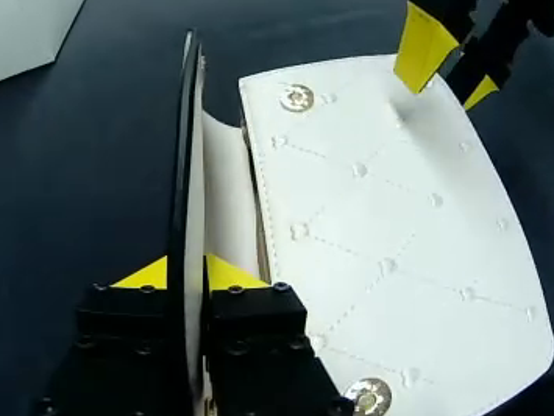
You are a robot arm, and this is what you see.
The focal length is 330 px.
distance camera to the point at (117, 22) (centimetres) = 35
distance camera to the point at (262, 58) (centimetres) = 29
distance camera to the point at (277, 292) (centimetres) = 10
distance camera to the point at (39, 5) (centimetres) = 27
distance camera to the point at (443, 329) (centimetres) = 14
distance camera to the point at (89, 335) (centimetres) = 7
